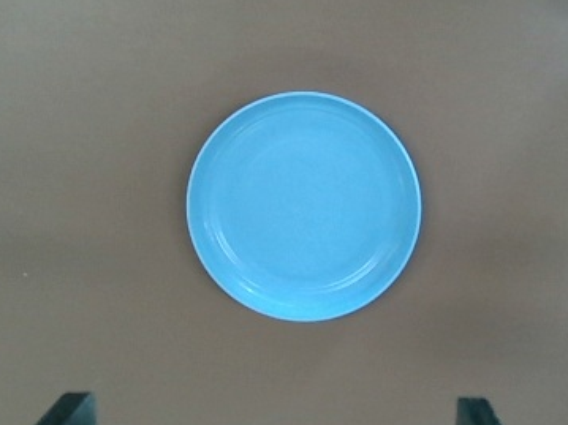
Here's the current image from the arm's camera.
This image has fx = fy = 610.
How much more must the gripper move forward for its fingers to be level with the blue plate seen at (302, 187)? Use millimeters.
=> 376 mm
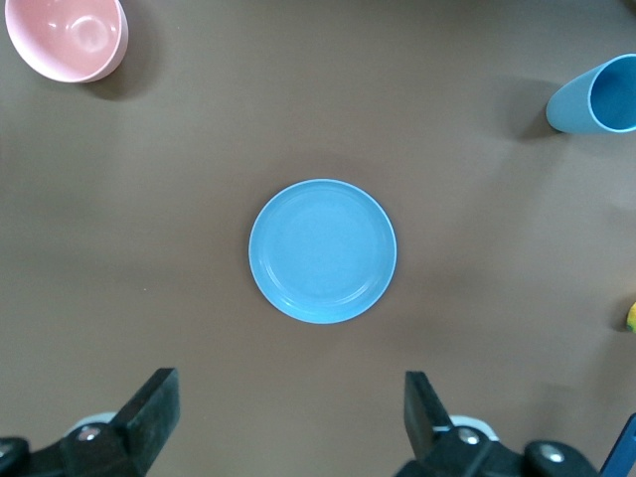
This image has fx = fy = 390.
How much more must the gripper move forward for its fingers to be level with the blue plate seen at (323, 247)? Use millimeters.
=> 375 mm
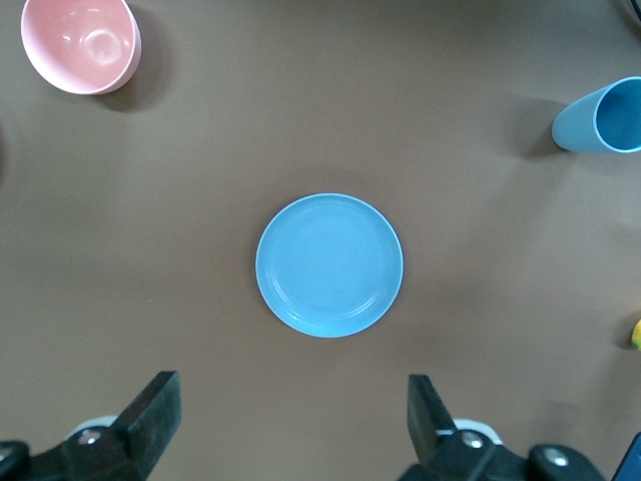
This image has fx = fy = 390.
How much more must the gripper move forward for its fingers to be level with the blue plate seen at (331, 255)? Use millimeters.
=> 378 mm
